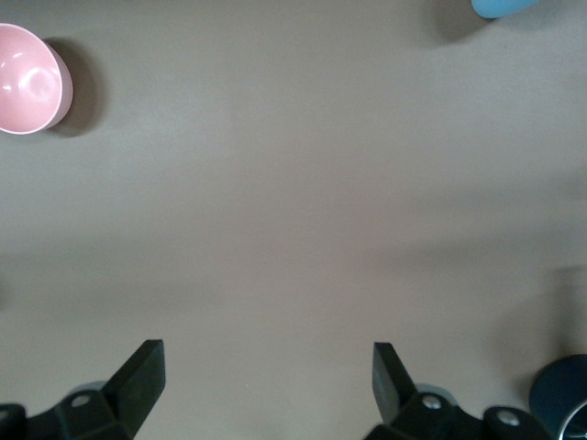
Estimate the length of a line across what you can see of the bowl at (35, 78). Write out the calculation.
Physical span: about 12.5 cm
Edges: (36, 36), (36, 131)
Span in the image = 131 - 36 = 95 px
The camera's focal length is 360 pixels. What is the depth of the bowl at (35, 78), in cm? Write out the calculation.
Distance from the camera = focal length * physical span / span in the image = 360 * 12.5 / 95 = 47.4 cm
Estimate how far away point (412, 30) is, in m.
0.460
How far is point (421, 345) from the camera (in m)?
0.560
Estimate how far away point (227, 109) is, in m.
0.499
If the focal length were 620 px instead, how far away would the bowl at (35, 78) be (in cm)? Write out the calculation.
Distance from the camera = focal length * physical span / span in the image = 620 * 12.5 / 95 = 81.6 cm
